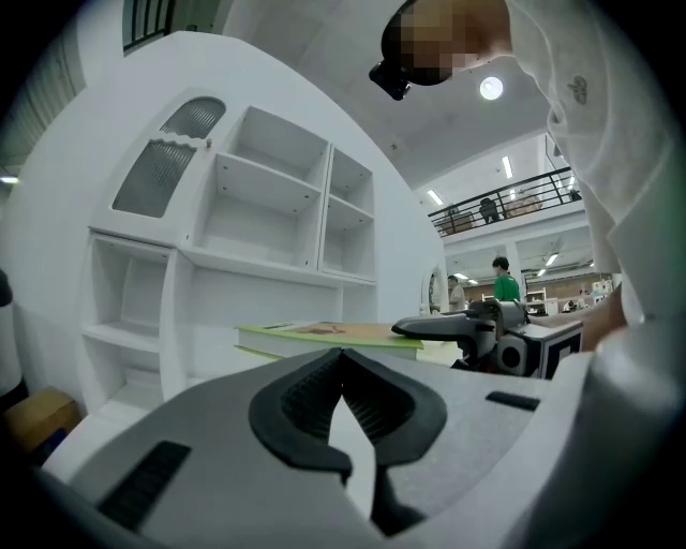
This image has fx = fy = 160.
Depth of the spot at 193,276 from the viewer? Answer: About 47 cm from the camera.
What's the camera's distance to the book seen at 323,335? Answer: Close to 17 cm.
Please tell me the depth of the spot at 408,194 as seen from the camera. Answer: Depth: 153 cm.
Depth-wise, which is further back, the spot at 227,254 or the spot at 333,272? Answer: It would be the spot at 333,272.
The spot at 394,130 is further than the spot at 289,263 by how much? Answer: Around 241 cm, I think.
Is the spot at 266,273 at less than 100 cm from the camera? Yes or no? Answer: Yes
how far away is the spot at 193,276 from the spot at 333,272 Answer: It's about 52 cm.
